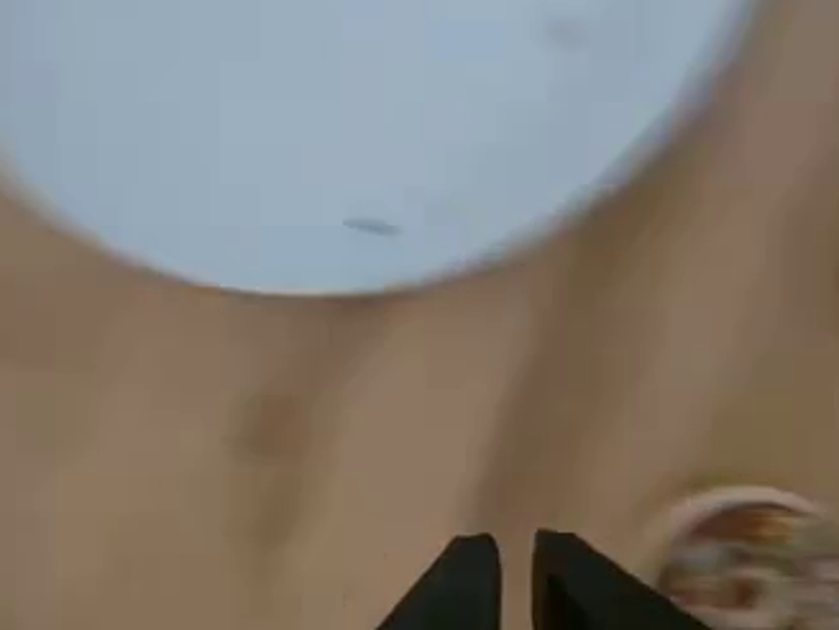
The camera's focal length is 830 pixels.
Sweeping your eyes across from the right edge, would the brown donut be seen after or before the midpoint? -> before
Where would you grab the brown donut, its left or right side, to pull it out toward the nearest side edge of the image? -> right
